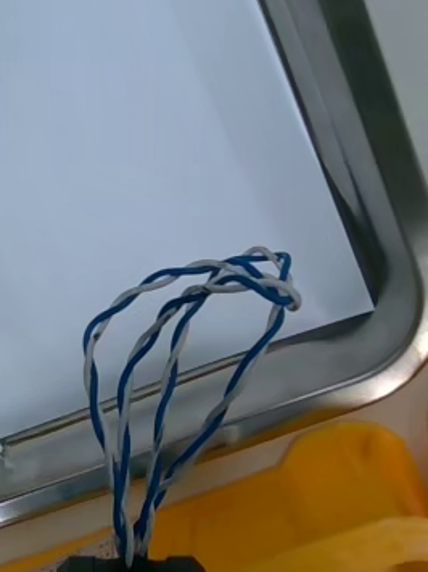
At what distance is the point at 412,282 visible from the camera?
20.6cm

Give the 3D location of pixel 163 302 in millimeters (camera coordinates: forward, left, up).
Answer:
(231, 19, -6)

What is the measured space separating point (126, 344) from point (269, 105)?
9.9cm

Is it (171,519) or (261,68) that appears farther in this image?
(171,519)

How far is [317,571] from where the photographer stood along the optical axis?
7.51 inches

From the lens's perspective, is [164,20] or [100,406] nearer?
[164,20]

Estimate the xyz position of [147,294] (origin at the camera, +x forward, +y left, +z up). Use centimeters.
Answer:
(23.0, 2.4, -0.3)

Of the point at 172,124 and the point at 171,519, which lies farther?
the point at 171,519

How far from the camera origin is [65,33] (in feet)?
0.66

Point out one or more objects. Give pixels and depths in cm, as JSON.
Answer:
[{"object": "metal tray", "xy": [378, 186], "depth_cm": 19.5}]

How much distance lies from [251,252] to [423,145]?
6.7 centimetres

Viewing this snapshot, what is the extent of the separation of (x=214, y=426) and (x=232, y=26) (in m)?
0.13

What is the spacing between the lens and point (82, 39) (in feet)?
0.66

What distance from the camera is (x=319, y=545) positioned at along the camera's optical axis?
189mm

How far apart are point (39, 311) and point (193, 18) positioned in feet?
0.38

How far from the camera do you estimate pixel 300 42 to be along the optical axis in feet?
0.65

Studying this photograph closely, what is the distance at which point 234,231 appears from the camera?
0.734ft

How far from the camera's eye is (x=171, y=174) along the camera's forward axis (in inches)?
8.54
